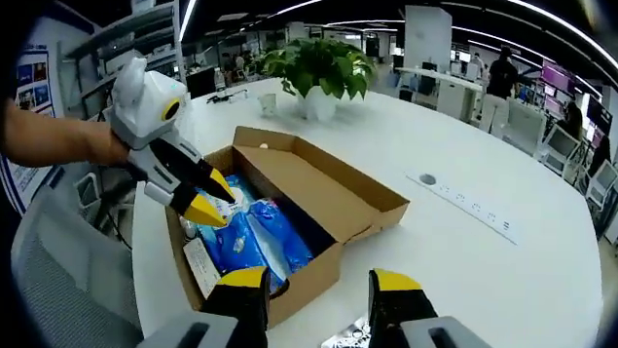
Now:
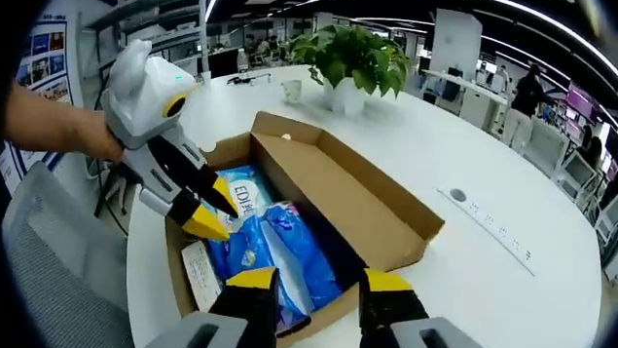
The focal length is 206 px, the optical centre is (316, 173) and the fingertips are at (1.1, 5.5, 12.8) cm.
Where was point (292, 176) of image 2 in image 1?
[271, 179]
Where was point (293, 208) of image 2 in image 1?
[272, 202]
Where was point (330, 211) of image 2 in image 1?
[304, 202]
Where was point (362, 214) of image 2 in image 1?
[332, 202]
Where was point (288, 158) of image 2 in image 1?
[267, 164]
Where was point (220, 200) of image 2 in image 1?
[216, 188]
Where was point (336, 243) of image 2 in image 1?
[310, 226]
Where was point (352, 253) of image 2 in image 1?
[325, 233]
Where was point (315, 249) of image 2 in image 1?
[292, 232]
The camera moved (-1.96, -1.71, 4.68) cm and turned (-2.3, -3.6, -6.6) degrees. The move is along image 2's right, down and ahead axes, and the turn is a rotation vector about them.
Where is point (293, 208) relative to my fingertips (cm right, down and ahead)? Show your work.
Match in image 1: (272, 202)
Lens distortion: small
Corrected for the turn = (272, 202) rotated by (2.3, 3.6, 6.6) degrees = (283, 189)
Shift in y = 189 - 208 = -19 px
Pixels from centre = 189 - 173 = 16 px
Depth = (focal length × move down - pixels from centre × move ahead) / shift = (206 × (-1.71) - 16 × 4.68) / (-19) = (-352.26 - 74.88) / (-19) = -427.14 / (-19) = 22.5 cm
Right of the camera = (x - centre x) × depth / focal length = (293 - 316) × 22.5 / 206 = -2.5 cm
Down from the camera = (y - centre y) × depth / focal length = (208 - 173) × 22.5 / 206 = 3.8 cm
From the fingertips = (right, down, depth) - fingertips = (-2.5, 3.8, 22.5) - (1.1, 5.5, 12.8) = (-3.6, -1.7, 9.7) cm
Between the fingers? no
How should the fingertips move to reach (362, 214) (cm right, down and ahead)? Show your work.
Match in image 1: (332, 202)
Lens distortion: too large to triangulate
Depth ≈ 23.8 cm
Right of the camera ≈ 5.4 cm
Down from the camera ≈ 4.9 cm
From the fingertips = (right, down, depth) - fingertips = (5.4, 4.9, 23.8) - (1.1, 5.5, 12.8) = (4.3, -0.6, 11.0) cm
Between the fingers? no
